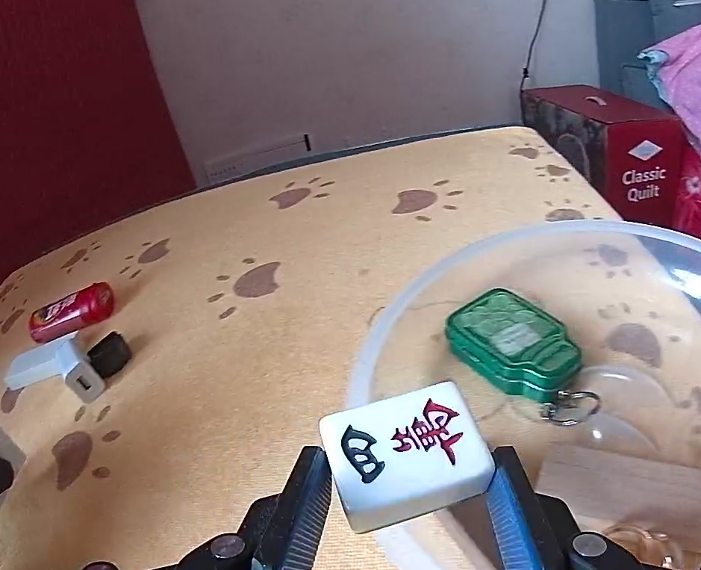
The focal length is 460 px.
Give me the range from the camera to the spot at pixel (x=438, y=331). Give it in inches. Maybe 9 inches.
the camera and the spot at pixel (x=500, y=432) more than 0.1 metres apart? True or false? True.
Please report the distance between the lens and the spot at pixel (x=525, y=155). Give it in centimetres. The depth is 42 centimetres.
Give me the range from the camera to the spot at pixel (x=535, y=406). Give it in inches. I'd say 8 inches.
